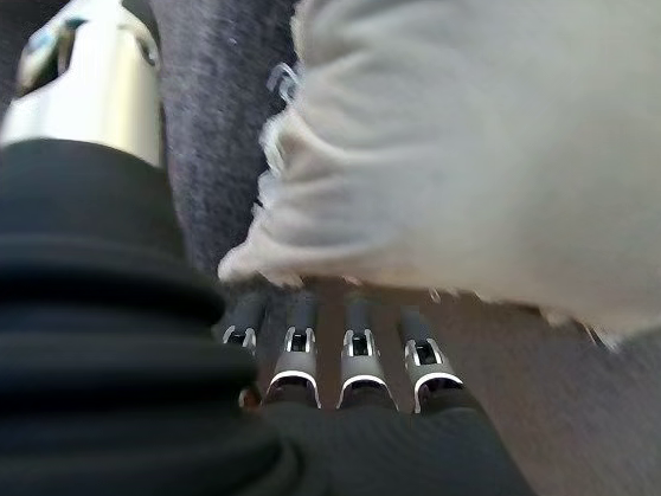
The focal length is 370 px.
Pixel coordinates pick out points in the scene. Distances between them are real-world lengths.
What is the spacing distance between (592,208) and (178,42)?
0.334 m

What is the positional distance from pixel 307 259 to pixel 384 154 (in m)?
0.082

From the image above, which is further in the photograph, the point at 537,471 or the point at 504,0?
the point at 537,471

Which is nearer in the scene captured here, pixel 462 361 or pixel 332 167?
pixel 332 167

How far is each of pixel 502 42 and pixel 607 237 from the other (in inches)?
6.74

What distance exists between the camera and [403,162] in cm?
21.2

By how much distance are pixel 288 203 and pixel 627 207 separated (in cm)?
23.4

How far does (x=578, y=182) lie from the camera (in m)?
0.244

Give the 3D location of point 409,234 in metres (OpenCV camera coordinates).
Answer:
(0.050, -0.009, 0.238)

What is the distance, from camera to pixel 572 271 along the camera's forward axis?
0.304 m

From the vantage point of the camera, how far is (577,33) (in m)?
0.203

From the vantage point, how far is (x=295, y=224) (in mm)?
238

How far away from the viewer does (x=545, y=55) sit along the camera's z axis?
203 millimetres

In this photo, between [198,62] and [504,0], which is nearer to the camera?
[504,0]

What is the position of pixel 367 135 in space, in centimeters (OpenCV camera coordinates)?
(2.1, -6.4, 20.8)

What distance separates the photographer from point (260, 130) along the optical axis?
0.961 ft

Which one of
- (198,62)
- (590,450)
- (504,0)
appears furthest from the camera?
(590,450)

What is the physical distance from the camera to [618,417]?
41.2 cm

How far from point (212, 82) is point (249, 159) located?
0.202 ft

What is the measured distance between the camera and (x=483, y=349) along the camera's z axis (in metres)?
0.522

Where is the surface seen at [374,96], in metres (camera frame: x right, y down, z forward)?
(0.024, -0.085, 0.203)

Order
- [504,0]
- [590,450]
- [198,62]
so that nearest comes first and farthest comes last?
[504,0], [198,62], [590,450]

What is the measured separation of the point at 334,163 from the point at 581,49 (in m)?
0.148
